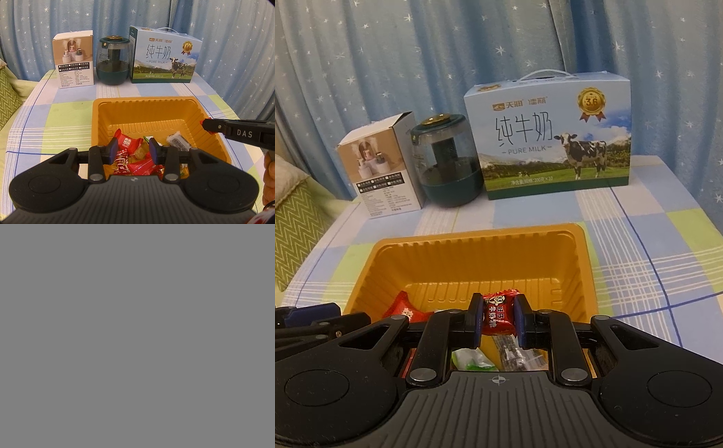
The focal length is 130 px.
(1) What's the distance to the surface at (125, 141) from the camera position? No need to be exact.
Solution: 10 inches
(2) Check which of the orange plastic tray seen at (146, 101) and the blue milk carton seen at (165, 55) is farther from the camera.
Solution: The blue milk carton
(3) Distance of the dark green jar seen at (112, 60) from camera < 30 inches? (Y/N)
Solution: Y
